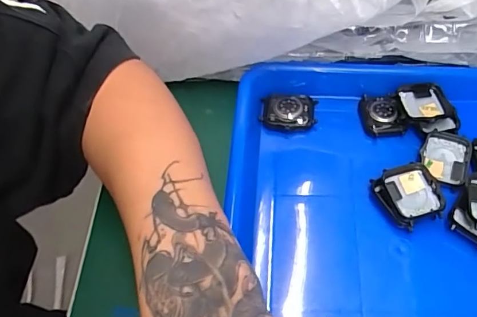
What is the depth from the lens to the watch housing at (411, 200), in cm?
31.8
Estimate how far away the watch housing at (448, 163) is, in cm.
34.5
